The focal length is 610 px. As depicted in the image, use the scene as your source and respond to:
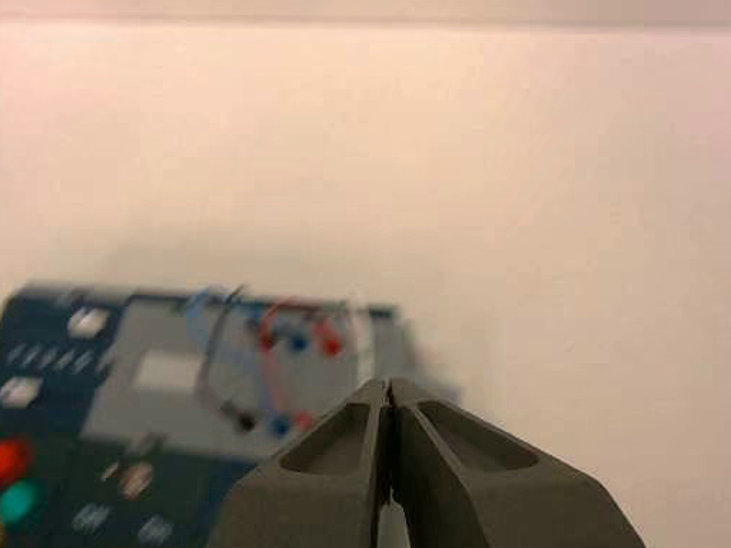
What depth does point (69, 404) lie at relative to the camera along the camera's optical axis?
1.347 feet

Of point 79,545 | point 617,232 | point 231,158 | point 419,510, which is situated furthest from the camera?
point 231,158

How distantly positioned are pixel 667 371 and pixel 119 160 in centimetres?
53.3

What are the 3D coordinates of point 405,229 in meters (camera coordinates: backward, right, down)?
(-0.510, 0.033, -0.037)

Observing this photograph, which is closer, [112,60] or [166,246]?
[166,246]

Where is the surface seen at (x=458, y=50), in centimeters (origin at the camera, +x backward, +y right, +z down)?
(-60.1, 9.0, -21.8)

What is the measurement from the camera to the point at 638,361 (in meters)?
0.420

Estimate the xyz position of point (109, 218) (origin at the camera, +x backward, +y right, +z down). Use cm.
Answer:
(-58.4, -24.8, -5.4)

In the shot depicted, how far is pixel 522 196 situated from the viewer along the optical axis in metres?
0.504

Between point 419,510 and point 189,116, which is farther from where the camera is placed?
point 189,116

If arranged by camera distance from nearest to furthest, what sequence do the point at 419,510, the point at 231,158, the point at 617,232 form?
the point at 419,510 → the point at 617,232 → the point at 231,158

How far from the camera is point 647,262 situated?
45.4 centimetres

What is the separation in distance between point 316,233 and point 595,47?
12.21 inches

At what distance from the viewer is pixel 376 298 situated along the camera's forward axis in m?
0.484

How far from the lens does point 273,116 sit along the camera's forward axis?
60.6cm

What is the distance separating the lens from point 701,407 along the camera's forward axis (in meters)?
0.397

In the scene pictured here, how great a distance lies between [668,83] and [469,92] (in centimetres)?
17.0

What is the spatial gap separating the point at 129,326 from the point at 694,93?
1.623 feet

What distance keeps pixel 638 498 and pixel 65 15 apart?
809mm

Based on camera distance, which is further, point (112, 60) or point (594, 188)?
point (112, 60)

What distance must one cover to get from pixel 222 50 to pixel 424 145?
0.906 ft

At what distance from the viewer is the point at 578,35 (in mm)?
579

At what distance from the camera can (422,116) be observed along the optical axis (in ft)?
1.861
